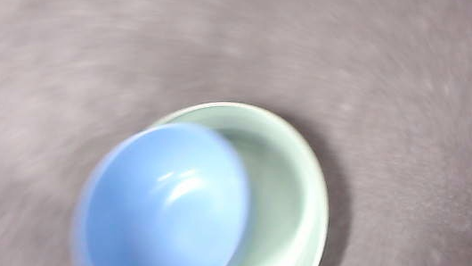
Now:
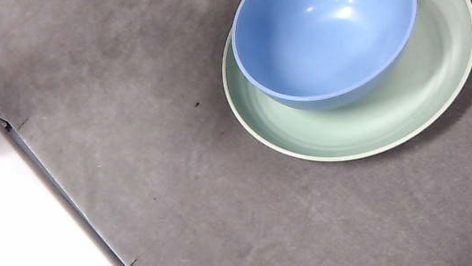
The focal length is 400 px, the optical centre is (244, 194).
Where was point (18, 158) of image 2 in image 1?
out of view
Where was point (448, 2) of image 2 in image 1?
[286, 146]
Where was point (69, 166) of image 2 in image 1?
out of view
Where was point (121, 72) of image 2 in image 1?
out of view
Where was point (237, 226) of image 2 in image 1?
out of view
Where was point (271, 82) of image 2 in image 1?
out of view
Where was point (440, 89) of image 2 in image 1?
[307, 240]
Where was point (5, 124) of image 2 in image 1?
out of view
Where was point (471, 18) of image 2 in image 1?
[309, 162]
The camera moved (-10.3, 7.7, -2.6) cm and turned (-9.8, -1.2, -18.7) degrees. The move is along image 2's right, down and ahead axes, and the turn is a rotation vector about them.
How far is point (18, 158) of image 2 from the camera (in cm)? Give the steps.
In image 1: out of view, so can't triangulate
Depth: about 43.1 cm
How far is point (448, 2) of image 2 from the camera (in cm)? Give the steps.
In image 1: (286, 146)
Lens distortion: small
With the camera's turn undone = (286, 146) rotated by (9.8, 1.2, 18.7) degrees = (321, 94)
Parallax in x = 321 - 448 = -127 px
Pixels from centre = 321 - 244 = 77 px
Depth = (focal length * move right - pixels from centre * move ahead) / parallax = (400 * (-10.3) - 77 * (-2.6)) / (-127) = (-4120 - (-200.2)) / (-127) = -3919.8 / (-127) = 30.9 cm
